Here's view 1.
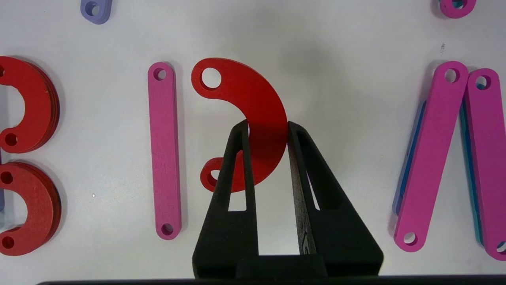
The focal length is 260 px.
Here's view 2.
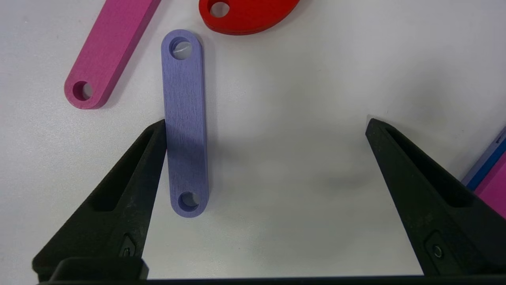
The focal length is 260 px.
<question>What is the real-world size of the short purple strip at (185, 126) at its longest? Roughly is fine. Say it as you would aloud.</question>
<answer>three inches</answer>
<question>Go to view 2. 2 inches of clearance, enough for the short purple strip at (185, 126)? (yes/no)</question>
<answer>yes</answer>
